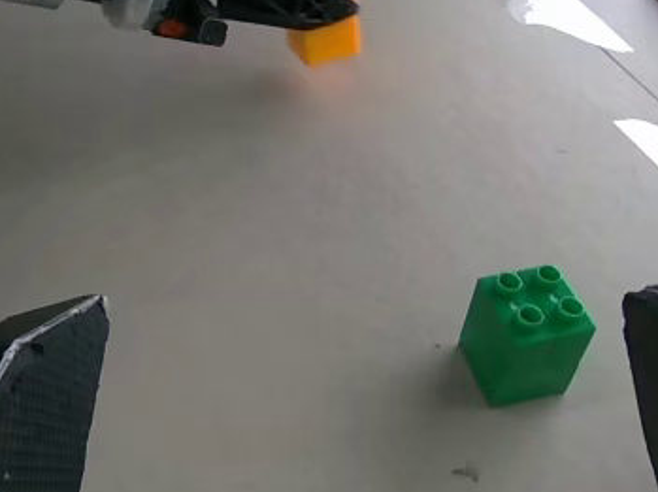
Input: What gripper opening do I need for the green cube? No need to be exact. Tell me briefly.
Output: 5 centimeters, roughly.
